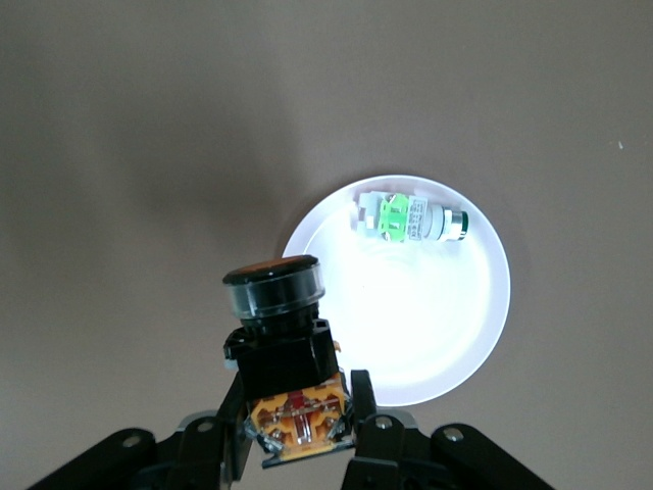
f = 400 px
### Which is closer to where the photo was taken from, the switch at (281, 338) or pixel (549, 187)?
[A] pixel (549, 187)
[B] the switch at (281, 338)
[B]

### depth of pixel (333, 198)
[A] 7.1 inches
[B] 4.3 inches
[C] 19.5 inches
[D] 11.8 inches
[D]

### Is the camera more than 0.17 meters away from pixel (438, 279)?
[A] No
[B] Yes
[B]

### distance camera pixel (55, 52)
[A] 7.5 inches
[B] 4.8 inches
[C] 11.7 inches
[C]

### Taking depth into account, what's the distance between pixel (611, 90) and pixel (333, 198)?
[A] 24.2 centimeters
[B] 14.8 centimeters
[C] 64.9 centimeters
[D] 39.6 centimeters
[A]

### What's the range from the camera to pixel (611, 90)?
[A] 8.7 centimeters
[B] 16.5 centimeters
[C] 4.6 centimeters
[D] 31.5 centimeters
[D]

